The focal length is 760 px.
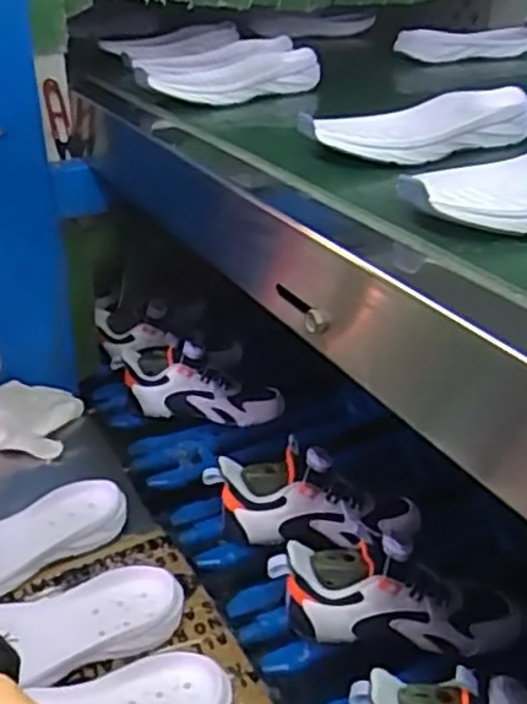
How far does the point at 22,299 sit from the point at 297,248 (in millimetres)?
558

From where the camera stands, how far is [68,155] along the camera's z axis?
0.89m

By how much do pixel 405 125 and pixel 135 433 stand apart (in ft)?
1.74

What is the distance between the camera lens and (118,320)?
1.09 m

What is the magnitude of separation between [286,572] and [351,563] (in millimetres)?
58

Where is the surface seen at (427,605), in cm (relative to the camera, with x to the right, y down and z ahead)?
(14.3, 22.1, 68.4)

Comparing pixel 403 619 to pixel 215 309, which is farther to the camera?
pixel 215 309

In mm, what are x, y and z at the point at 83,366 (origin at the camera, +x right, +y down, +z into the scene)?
(-239, 19, 1009)

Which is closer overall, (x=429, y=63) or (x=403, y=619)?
(x=403, y=619)

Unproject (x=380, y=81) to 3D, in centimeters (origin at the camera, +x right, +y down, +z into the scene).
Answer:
(15.5, -35.7, 100.2)

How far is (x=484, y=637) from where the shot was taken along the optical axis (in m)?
0.69

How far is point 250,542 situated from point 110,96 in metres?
0.51

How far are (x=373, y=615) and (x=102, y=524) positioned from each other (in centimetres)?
27.6

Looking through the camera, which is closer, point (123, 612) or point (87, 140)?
point (123, 612)

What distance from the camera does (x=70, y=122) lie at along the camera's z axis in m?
0.87

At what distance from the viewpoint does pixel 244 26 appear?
1.12 m

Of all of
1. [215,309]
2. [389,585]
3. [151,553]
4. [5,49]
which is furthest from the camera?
[215,309]

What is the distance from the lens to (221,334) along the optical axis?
115.1cm

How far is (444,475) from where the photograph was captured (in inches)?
34.22

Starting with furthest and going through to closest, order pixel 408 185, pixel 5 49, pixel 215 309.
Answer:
pixel 215 309, pixel 5 49, pixel 408 185

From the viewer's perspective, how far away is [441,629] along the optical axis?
0.68 metres

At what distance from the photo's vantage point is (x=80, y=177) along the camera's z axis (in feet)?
2.85

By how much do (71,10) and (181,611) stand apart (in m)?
0.63
